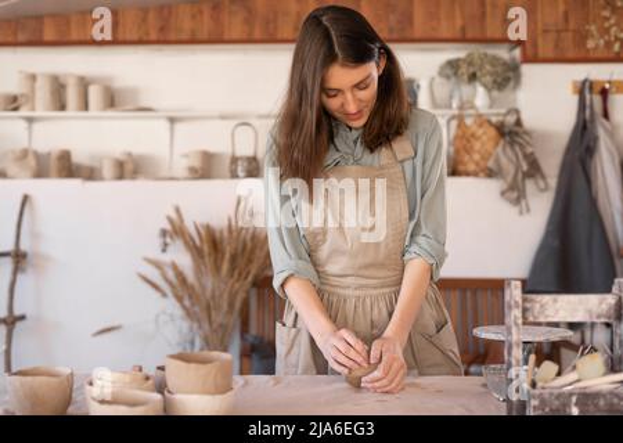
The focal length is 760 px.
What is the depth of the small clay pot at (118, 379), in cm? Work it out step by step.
Edge pixels: (90, 375), (154, 382)
Actual size: about 9.4 cm
Size in the image = sqrt((154 - 90)^2 + (382 - 375)^2) = 64 px
Depth = focal length * actual size / size in the image = 760 * 9.4 / 64 = 111.6 cm
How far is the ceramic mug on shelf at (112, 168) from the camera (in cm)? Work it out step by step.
Edge pixels: (111, 156), (111, 180)
Actual size: about 12.5 cm
Size in the image = 180 - 156 = 24 px
Depth = focal length * actual size / size in the image = 760 * 12.5 / 24 = 395.8 cm
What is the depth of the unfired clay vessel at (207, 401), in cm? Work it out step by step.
Edge pixels: (164, 406), (235, 396)
Actual size: about 10.1 cm
Size in the image = sqrt((235 - 164)^2 + (406 - 396)^2) = 72 px
Depth = focal length * actual size / size in the image = 760 * 10.1 / 72 = 106.6 cm
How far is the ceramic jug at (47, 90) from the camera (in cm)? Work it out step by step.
Edge pixels: (47, 73), (47, 111)
Actual size: about 19.7 cm
Size in the image = 111 - 73 = 38 px
Depth = focal length * actual size / size in the image = 760 * 19.7 / 38 = 394.0 cm
